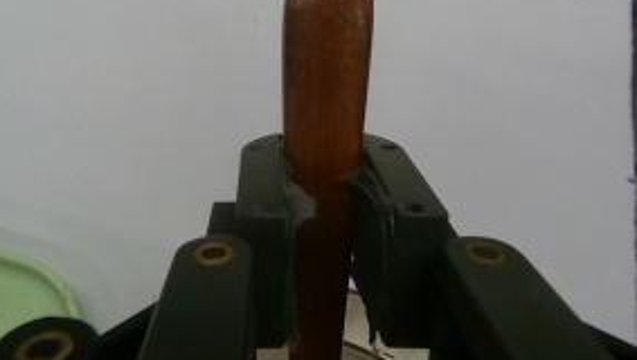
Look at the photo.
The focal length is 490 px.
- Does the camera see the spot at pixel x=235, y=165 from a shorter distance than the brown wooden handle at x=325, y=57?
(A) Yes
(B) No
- B
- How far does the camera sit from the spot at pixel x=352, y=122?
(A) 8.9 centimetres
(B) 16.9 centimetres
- A
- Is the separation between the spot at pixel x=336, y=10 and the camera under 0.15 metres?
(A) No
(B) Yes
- B
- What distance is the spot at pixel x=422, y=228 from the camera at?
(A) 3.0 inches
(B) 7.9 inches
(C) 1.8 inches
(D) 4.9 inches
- A
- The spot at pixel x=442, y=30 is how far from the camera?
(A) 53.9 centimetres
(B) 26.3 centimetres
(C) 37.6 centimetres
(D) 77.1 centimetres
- B
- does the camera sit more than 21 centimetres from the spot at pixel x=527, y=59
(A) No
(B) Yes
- B
